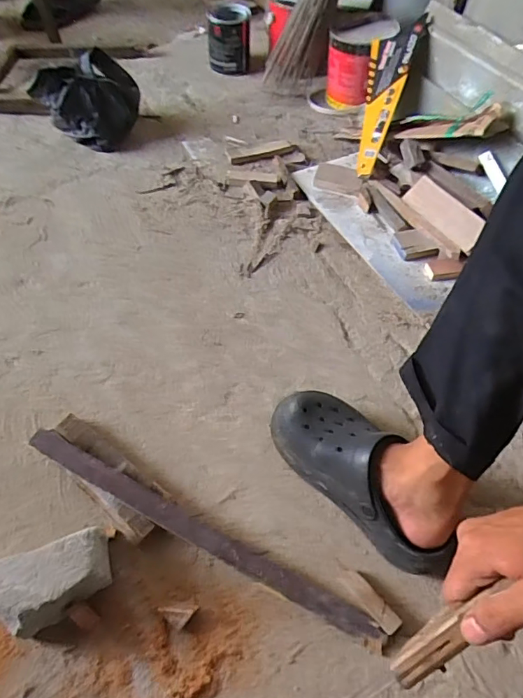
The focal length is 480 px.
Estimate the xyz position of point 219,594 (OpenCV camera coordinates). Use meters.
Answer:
(-0.050, 0.296, 0.574)

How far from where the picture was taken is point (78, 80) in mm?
942

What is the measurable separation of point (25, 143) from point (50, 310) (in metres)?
0.481

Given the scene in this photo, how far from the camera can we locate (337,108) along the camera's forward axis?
3.720 feet

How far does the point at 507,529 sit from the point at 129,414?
1.734 ft

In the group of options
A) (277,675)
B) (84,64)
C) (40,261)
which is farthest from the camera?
(84,64)

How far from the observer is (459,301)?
1.735 ft

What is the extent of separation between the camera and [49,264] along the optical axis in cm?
86.2

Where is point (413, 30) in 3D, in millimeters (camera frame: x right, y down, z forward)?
(319, -667, 998)

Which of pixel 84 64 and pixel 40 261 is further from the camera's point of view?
pixel 84 64

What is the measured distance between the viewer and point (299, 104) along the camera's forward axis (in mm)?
1171

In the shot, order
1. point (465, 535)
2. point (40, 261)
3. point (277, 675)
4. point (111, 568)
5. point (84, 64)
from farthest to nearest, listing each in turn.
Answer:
point (84, 64), point (40, 261), point (111, 568), point (277, 675), point (465, 535)

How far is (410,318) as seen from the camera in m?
0.806

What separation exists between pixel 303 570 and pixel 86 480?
30.0 cm

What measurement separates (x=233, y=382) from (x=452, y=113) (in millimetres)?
688

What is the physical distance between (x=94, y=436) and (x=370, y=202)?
0.654 meters

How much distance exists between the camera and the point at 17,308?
2.652 feet

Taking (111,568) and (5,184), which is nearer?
(111,568)

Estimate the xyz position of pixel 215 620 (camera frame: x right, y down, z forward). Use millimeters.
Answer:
(-54, 319, 561)

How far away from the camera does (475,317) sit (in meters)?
0.481

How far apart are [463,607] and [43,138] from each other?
3.794 feet

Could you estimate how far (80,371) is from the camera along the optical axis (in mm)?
741

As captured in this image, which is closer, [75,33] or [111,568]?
[111,568]
